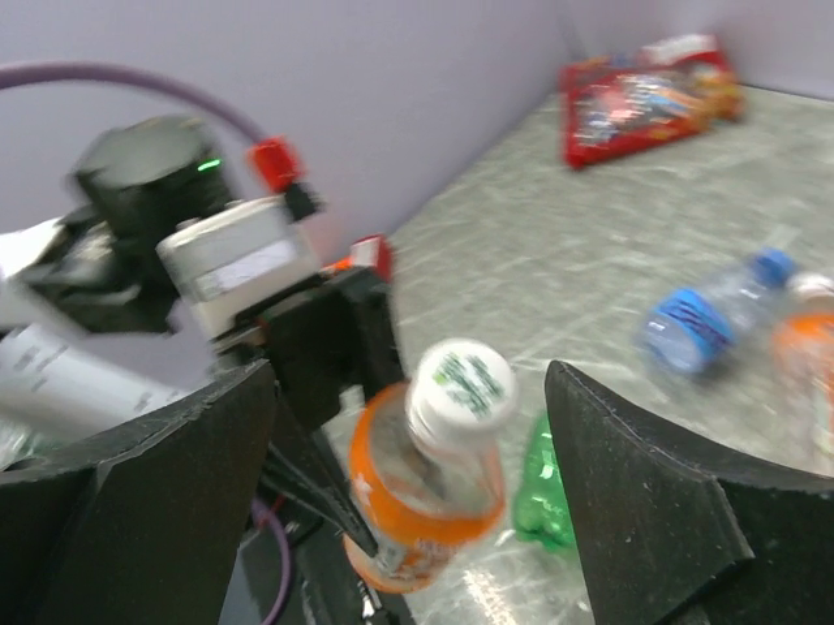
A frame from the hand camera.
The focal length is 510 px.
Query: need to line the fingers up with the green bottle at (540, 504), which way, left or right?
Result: right
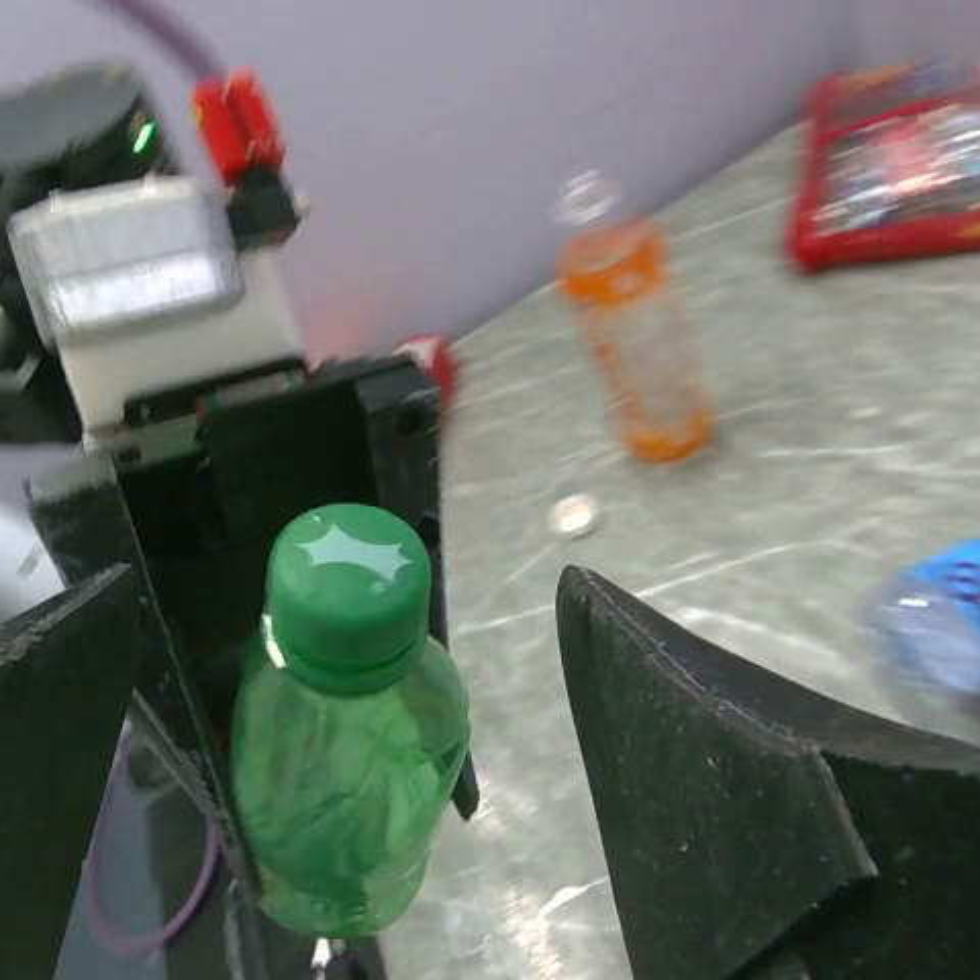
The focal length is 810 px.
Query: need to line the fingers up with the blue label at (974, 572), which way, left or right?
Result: right
